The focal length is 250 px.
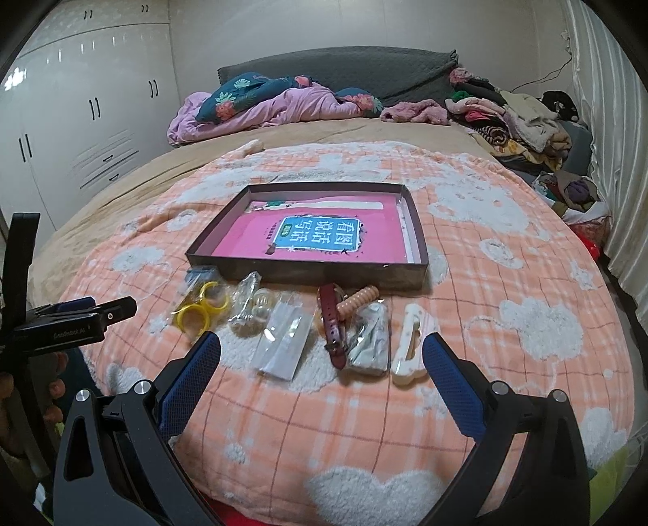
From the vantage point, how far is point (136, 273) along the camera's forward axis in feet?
1.091

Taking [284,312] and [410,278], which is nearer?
[284,312]

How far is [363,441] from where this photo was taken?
0.529 ft

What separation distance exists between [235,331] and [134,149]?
103.24 inches

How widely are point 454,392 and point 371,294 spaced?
0.620 feet

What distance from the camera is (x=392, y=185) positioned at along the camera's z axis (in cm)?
42.0

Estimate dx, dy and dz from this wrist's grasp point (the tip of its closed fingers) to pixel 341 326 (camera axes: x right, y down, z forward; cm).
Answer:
(1.8, 2.2, 10.6)

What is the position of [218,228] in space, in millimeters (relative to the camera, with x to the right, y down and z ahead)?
(-167, -62, 374)

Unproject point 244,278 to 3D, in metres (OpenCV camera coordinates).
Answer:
(-0.091, 0.014, 0.281)

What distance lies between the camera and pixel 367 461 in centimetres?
14.9

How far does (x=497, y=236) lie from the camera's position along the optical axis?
13.19 inches

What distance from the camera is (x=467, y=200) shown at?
17.30 inches

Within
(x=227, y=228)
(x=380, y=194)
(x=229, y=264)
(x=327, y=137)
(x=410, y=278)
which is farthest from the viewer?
(x=327, y=137)

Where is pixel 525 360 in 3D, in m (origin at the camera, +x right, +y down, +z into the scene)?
(0.214, 0.099, 0.181)

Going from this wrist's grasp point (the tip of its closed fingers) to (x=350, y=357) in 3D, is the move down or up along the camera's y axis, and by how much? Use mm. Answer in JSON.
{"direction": "down", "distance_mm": 42}

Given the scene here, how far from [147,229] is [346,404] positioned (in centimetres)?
53.2

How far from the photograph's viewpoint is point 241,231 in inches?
15.55

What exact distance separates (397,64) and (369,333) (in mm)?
2152

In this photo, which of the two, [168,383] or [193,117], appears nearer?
[168,383]

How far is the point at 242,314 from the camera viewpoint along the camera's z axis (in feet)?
0.811

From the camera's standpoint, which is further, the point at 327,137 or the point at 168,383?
the point at 327,137

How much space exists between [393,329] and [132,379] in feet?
1.021

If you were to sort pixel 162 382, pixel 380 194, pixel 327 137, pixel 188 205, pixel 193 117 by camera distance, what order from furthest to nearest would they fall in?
pixel 193 117 → pixel 327 137 → pixel 188 205 → pixel 380 194 → pixel 162 382

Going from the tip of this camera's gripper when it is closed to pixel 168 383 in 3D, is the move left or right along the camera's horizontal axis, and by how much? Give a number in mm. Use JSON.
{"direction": "left", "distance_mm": 55}

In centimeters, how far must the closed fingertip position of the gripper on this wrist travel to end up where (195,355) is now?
6.7

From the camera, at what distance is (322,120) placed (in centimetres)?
135.9

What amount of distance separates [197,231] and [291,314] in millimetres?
292
